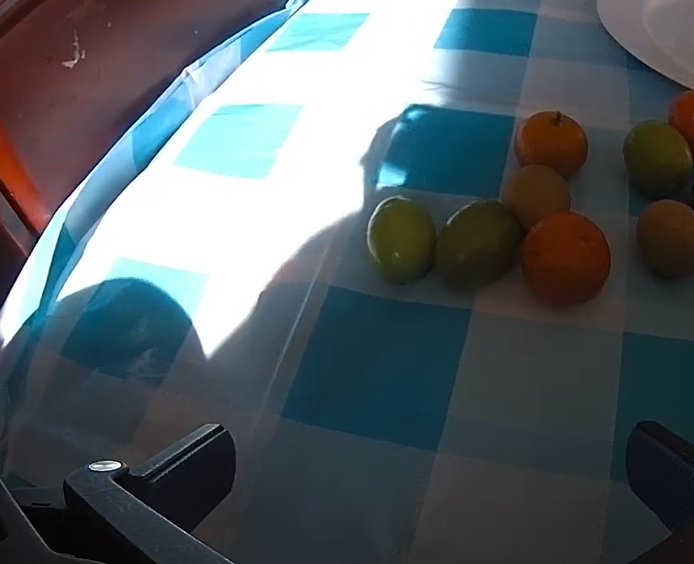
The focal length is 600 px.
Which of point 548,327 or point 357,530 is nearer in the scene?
point 357,530

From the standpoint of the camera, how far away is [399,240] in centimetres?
21.6

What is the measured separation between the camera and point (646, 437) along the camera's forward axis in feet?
0.38

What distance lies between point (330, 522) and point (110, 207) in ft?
0.63

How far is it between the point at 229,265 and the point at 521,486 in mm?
147

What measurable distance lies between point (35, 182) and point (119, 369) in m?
0.10

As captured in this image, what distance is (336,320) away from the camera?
22.5cm

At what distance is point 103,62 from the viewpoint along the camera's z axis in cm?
27.0

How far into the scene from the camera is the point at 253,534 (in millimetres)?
181

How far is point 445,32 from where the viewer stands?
338 millimetres

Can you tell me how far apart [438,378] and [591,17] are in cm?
26.4

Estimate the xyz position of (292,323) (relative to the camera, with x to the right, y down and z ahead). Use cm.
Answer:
(-2.1, 1.6, 22.8)

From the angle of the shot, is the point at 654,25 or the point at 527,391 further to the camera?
the point at 654,25

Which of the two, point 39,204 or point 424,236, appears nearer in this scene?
point 424,236

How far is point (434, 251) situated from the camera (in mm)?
218

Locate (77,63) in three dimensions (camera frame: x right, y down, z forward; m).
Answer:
(-0.130, -0.102, 0.253)

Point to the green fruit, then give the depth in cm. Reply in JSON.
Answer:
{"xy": [402, 240], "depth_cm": 21.6}

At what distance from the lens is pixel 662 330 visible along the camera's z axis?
19.5 centimetres
